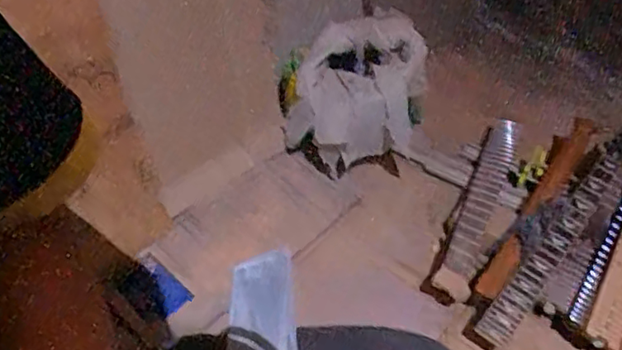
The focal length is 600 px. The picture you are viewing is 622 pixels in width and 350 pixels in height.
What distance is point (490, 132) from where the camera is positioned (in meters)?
1.31

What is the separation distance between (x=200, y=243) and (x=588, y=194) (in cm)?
76.6

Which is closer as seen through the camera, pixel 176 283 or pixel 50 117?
pixel 50 117

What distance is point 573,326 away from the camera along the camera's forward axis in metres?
1.02

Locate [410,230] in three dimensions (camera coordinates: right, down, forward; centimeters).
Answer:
(20.5, 11.4, 122.8)

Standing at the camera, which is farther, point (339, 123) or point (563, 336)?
point (339, 123)

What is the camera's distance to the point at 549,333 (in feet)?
3.47

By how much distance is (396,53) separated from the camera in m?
1.25

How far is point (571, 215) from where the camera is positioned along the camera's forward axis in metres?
1.10

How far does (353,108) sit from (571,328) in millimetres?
571

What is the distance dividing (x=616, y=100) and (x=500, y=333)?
2.041ft

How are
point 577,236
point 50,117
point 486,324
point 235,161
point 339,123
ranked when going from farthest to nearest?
point 235,161 > point 339,123 > point 577,236 > point 486,324 > point 50,117

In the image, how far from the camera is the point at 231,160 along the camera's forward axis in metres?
1.35

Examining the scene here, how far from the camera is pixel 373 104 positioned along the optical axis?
1182mm

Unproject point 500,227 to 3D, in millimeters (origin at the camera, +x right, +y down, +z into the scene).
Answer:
(372, 102, 1164)

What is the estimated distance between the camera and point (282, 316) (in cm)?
41.3

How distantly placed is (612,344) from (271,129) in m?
0.81

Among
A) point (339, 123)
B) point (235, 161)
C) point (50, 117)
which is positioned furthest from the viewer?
point (235, 161)

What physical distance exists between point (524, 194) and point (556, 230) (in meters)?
0.17

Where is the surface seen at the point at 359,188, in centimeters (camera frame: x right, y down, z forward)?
(10.7, 2.9, 130.8)

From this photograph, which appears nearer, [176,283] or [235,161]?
[176,283]

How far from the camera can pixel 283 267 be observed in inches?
16.31

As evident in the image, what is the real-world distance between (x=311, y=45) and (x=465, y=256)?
0.54 metres
